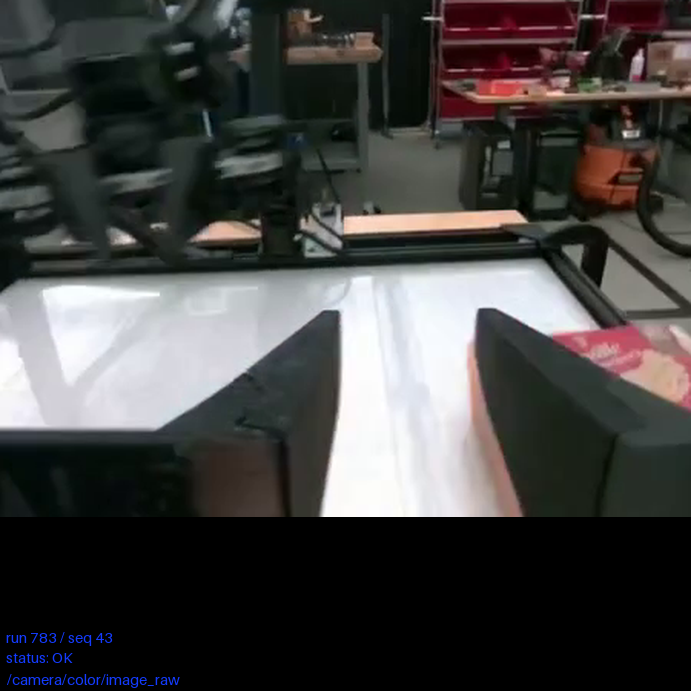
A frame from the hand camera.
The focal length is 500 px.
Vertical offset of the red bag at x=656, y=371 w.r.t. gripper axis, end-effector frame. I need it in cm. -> down by 15.9 centimeters
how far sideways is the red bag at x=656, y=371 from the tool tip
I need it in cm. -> right by 20.6 centimeters
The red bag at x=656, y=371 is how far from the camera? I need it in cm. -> 36.0 centimeters
